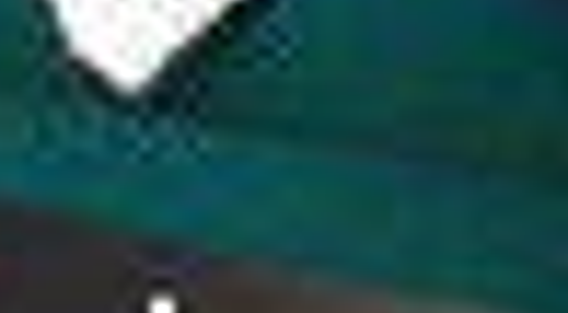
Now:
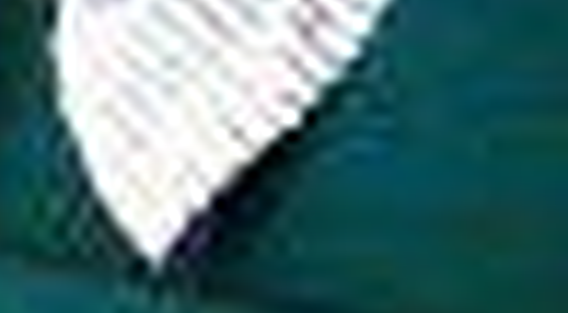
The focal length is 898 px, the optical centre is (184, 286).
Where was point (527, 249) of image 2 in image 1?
[435, 89]
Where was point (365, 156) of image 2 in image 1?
[307, 19]
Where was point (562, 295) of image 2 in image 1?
[461, 121]
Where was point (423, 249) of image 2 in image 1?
[354, 88]
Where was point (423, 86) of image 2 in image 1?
out of view
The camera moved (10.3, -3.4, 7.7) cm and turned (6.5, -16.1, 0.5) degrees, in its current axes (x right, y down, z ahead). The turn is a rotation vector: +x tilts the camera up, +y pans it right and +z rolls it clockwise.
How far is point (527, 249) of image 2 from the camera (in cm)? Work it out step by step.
Match in image 1: (435, 89)
Lens distortion: too large to triangulate
Estimated depth ≈ 25.3 cm
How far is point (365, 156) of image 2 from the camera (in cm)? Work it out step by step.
Match in image 1: (307, 19)
Lens distortion: too large to triangulate
Estimated depth ≈ 30.2 cm
